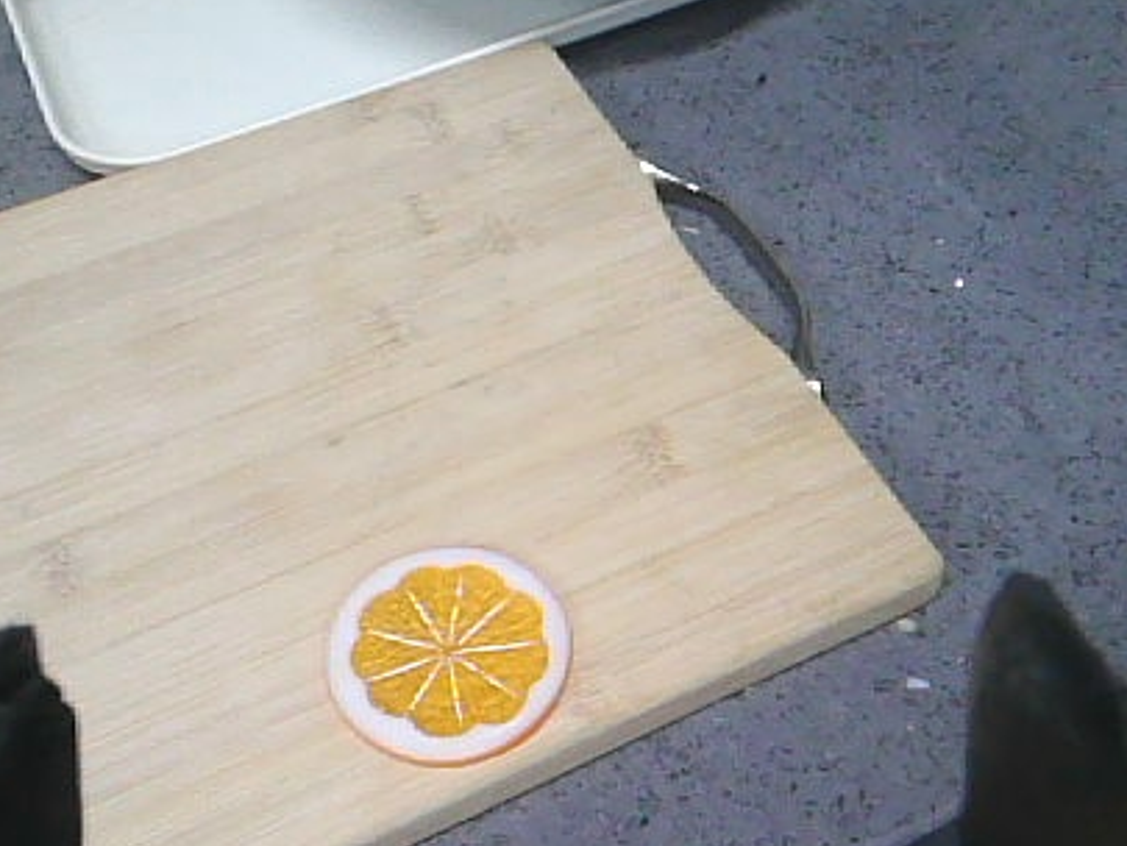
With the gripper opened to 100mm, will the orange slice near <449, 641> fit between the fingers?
Yep
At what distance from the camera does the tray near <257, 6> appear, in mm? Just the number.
510
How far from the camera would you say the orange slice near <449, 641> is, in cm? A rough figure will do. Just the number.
33
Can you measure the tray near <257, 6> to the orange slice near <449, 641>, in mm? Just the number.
291
